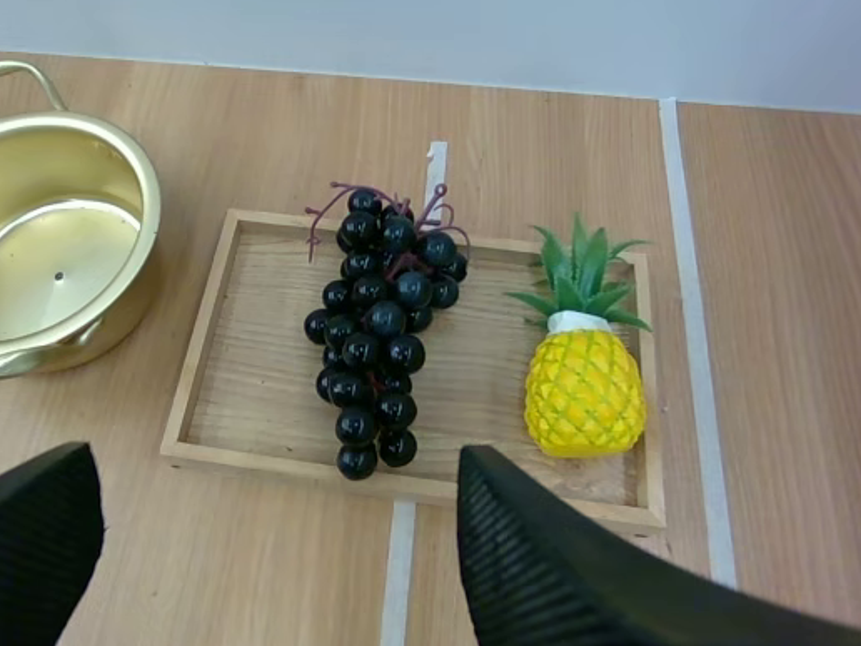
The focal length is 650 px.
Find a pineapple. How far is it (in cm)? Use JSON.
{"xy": [586, 409], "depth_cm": 30.4}
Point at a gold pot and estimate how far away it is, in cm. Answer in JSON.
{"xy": [7, 259], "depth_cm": 41.9}
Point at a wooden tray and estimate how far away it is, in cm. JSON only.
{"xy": [249, 413], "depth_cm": 36.7}
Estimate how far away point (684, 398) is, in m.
0.37
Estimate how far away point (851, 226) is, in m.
0.42
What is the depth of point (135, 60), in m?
0.51
